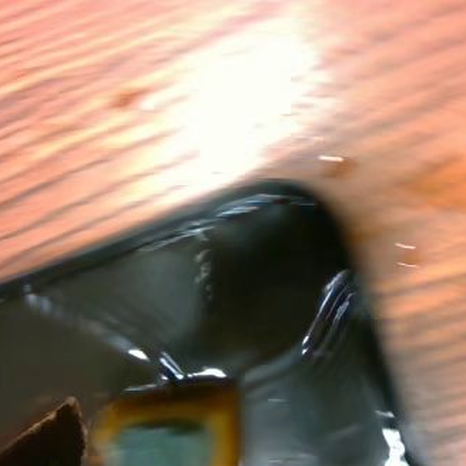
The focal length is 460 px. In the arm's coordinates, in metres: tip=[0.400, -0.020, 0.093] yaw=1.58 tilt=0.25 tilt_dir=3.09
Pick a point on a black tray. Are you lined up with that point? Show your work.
Black tray: at (220, 292)
Going straight down, the gripper lands at: (284, 298)
Error right in the image: about -0.026 m
Error up in the image: about 0.002 m
Image right, in the arm's axes = (cos(yaw), sin(yaw)) = (cos(1.58), sin(1.58)) = (-0.009, 1.000)
Image up, in the arm's axes = (-sin(yaw), cos(yaw)) = (-1.000, -0.009)
Move = error right * image right + error up * image up = -0.026 * (-0.009, 1.000) + 0.002 * (-1.000, -0.009) = (-0.002, -0.026) m
Target = tip + move = (0.400, -0.020) + (-0.002, -0.026) = (0.398, -0.046) m
Distance to move = sqrt((-0.002)^2 + (-0.026)^2) = 0.026 m
Lined up (within 0.02 m)? 0.026 >= 0.02, so no
